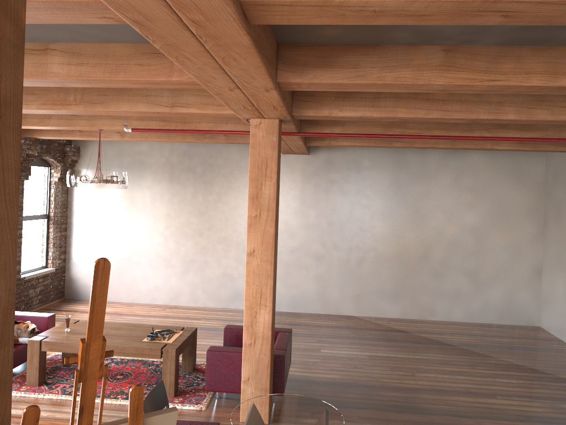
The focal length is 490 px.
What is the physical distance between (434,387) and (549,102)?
361cm

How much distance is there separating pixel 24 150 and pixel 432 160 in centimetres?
732

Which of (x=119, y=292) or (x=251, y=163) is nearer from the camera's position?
(x=251, y=163)

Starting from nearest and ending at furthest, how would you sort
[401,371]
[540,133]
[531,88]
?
[531,88], [540,133], [401,371]

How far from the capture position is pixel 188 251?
9789 mm

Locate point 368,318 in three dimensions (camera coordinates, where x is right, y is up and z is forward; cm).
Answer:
(162, -244, 931)

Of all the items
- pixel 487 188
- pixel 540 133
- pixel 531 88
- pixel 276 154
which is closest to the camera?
pixel 531 88

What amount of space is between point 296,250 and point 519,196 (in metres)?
4.33

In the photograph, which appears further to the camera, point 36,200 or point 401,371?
point 36,200

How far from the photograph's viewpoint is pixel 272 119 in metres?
4.94

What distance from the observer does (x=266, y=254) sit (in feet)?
16.2

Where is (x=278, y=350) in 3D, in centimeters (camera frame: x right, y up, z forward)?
(-5, -178, 544)

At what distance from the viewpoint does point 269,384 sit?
4918 mm

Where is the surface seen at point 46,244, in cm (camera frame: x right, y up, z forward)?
(-464, -108, 960)

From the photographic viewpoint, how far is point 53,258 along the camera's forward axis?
9.67 meters

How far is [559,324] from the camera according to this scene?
842 centimetres

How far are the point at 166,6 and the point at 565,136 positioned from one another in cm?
571

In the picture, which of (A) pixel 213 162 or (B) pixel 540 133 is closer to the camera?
(B) pixel 540 133

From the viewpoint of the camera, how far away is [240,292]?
9685mm

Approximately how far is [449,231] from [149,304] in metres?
6.07

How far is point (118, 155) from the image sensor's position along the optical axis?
9.94m

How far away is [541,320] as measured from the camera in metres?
9.09

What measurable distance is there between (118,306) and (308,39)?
7.83 metres
